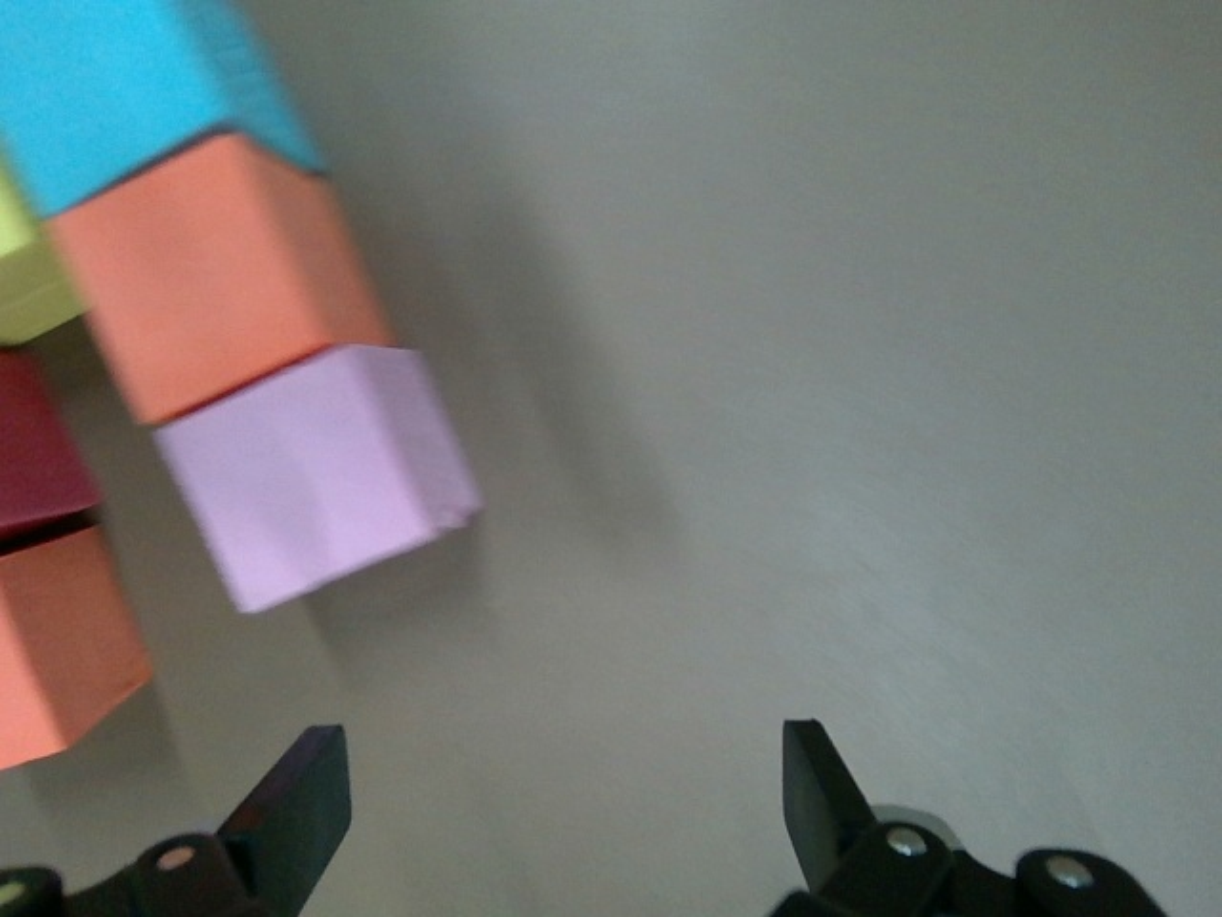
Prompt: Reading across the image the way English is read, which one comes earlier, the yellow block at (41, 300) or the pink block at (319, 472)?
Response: the yellow block

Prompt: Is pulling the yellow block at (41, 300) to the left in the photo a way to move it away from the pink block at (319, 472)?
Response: yes

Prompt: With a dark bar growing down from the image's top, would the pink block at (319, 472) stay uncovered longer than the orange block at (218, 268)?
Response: yes

